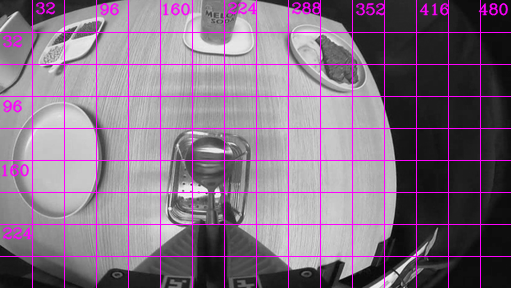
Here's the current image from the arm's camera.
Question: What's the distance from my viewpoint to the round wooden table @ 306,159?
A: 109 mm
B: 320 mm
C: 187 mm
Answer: B

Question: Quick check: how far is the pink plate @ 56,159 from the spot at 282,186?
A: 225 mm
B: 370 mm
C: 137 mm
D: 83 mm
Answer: B

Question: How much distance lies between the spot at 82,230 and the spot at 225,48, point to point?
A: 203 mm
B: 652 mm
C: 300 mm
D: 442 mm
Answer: D

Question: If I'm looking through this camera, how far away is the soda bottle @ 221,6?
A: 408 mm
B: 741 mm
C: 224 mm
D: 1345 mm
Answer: C

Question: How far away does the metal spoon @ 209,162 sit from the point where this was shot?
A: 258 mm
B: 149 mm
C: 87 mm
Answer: B

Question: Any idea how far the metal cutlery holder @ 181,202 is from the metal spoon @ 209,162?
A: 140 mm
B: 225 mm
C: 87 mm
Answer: A

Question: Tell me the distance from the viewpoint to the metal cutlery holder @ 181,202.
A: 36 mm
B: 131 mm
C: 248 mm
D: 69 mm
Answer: C

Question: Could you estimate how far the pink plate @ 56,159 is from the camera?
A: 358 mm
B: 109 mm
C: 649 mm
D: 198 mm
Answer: D

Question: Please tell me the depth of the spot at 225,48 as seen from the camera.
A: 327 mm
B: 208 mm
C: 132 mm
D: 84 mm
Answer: A

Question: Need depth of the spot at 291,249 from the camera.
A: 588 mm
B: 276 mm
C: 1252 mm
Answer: B

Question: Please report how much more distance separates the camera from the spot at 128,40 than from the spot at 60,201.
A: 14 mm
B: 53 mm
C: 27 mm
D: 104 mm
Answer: D

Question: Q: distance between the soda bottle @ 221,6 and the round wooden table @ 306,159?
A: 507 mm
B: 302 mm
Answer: B

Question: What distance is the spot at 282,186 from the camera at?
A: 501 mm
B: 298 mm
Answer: B

